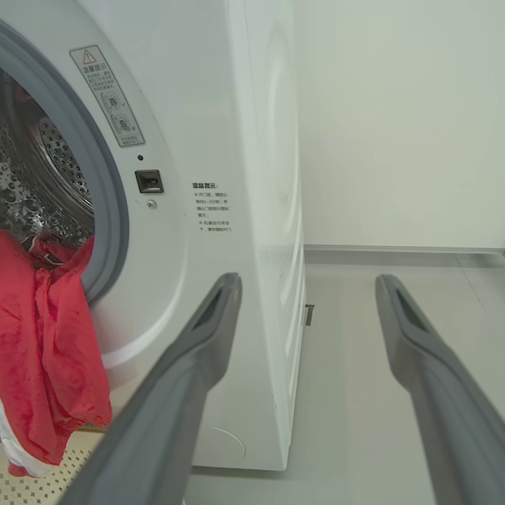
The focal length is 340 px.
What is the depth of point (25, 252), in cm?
41.7
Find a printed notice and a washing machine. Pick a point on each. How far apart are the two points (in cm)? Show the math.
Printed notice: pixel (212, 198), depth ≈ 29.2 cm
Washing machine: pixel (75, 120), depth ≈ 27.5 cm
Gap in the image plane ≈ 12.5 cm
Depth gap = 29.2 - 27.5 = 1.7 cm
Straight-line distance = √(gap in the image plane² + depth gap²) = √(12.5² + 1.7²) = 12.6 cm
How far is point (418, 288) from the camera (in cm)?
98.2
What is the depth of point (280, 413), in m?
0.461
